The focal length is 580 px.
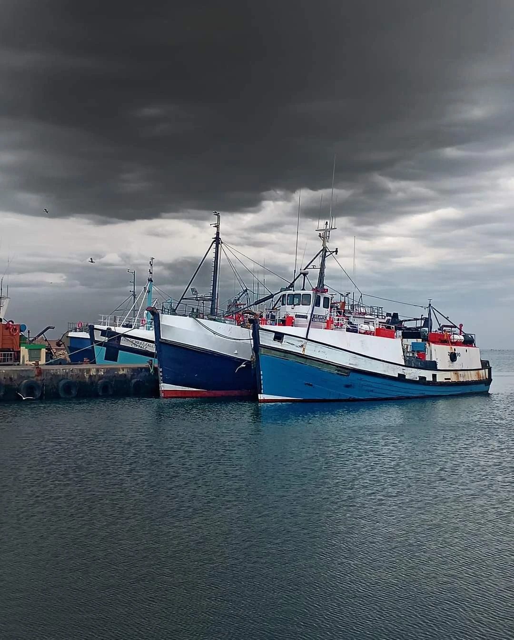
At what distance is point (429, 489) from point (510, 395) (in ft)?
149

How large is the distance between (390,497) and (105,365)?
35679mm

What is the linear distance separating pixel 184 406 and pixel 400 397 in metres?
16.6

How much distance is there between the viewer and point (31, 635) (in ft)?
34.4

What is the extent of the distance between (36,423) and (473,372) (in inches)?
1549

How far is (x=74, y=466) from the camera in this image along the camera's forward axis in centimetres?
2306

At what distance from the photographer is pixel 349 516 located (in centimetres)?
1747

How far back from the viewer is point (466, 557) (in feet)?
47.2

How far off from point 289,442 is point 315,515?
11.1m

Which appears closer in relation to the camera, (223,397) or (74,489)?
(74,489)

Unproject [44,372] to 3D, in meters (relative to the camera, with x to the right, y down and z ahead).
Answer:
(-16.95, 4.18, 45.97)

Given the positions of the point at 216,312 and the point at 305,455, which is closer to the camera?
the point at 305,455

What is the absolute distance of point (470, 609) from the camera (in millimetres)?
11664

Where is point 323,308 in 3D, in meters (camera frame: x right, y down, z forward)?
(5.09, -0.89, 43.97)

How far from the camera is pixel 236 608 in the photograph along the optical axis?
1159 cm

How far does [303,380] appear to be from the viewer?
40156 mm

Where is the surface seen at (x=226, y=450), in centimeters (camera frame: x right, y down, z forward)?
(-140, 602, 2670)

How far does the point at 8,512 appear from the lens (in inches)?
679

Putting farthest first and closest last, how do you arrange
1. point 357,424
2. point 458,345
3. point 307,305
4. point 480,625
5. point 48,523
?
point 458,345, point 307,305, point 357,424, point 48,523, point 480,625

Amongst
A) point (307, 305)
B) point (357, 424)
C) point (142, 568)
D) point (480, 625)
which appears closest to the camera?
point (480, 625)

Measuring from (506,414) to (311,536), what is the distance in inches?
1273

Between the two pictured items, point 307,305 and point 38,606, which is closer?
point 38,606

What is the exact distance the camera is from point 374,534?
15.9 metres
